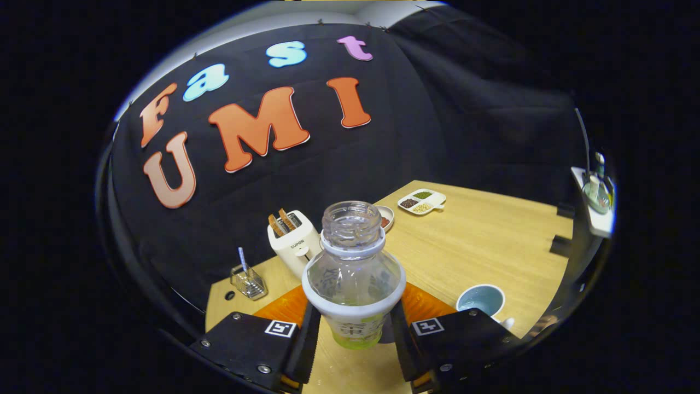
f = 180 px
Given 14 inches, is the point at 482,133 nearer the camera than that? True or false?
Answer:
false
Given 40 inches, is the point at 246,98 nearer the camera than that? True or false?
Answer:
true
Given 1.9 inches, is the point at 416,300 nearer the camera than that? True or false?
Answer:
false
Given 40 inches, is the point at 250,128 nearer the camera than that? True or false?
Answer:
true
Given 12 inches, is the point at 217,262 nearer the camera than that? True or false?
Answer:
false
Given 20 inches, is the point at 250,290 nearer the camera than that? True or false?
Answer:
true
